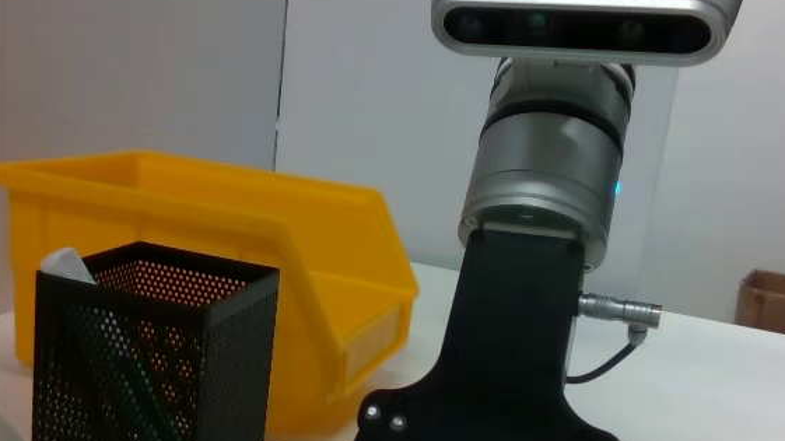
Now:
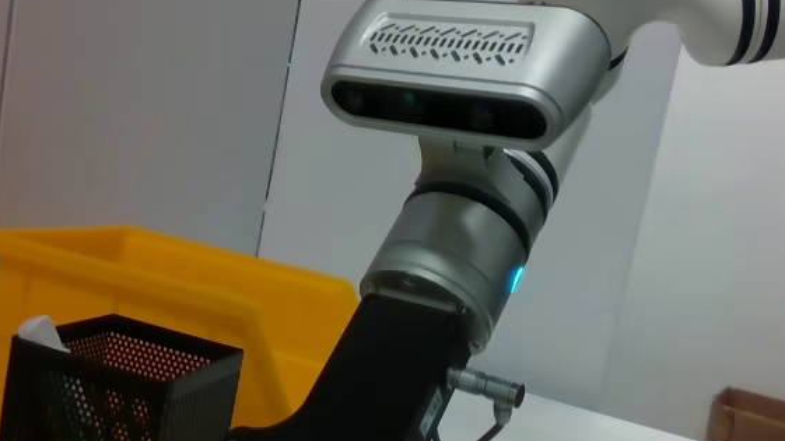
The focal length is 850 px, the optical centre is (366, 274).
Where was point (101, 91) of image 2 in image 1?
[97, 8]
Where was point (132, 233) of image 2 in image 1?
[145, 156]
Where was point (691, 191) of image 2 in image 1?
[712, 71]
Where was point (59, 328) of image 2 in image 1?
[85, 260]
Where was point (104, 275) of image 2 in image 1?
[123, 201]
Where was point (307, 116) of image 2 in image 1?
[313, 20]
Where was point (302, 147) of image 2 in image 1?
[311, 54]
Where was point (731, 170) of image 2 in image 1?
[752, 45]
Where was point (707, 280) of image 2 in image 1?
[731, 163]
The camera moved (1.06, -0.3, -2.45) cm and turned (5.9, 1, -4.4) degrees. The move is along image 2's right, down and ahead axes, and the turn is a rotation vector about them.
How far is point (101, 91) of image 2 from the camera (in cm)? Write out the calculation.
Match in image 1: (97, 8)
Lens distortion: small
With the camera's turn undone = (97, 8) rotated by (-5.9, -1, 4.4) degrees = (106, 80)
Shift in y = 80 - 91 = -11 px
Pixels from centre = 80 - 274 = -194 px
Depth = (focal length * move down - pixels from centre * move ahead) / shift = (850 * (-0.3) - (-194) * (-2.45)) / (-11) = (-255 - 475.3) / (-11) = -730.3 / (-11) = 66.4 cm
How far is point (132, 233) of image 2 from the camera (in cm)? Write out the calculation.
Match in image 1: (145, 156)
Lens distortion: small
With the camera's turn undone = (145, 156) rotated by (-5.9, -1, 4.4) degrees = (138, 227)
Shift in x = 138 - 132 = 6 px, too small to triangulate
Estimated depth ≈ 61.4 cm
